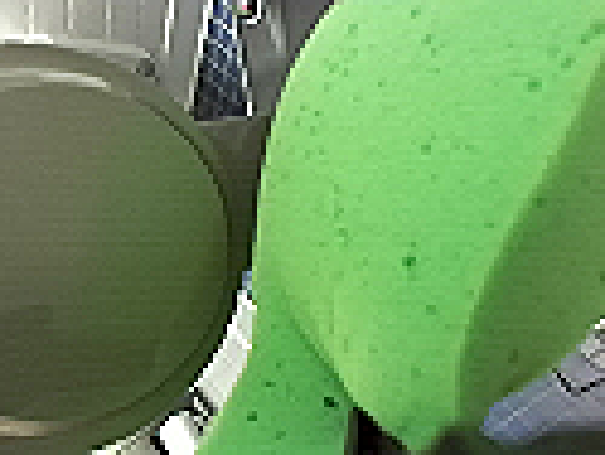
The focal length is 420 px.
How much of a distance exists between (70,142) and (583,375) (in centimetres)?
92.0

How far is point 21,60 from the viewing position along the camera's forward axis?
12.1cm

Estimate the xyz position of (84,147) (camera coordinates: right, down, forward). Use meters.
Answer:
(-0.064, -0.024, 0.128)

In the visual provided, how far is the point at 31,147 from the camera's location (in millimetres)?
119

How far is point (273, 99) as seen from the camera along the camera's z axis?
65.3 cm

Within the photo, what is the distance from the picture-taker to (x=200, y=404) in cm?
117.8

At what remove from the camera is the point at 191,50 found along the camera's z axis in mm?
1224

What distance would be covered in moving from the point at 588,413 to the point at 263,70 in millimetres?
852

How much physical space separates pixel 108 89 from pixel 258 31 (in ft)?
1.879

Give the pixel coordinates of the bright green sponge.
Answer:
(447, 220)

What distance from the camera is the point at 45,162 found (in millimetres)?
122

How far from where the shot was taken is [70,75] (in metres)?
0.127

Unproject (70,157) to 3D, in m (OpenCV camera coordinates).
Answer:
(-0.067, -0.020, 0.126)

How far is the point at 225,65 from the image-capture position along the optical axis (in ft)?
3.783
